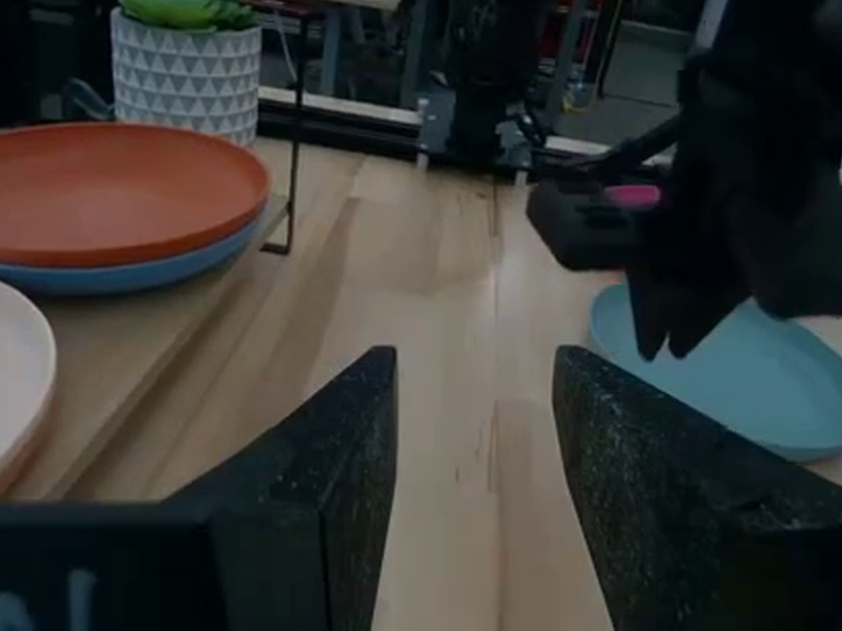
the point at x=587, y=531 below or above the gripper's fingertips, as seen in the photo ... below
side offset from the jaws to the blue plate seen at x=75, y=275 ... 7.4 in left
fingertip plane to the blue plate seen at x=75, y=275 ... 8.5 in
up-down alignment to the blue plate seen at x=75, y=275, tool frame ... 2.5 in down
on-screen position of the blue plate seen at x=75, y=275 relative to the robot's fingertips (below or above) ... above
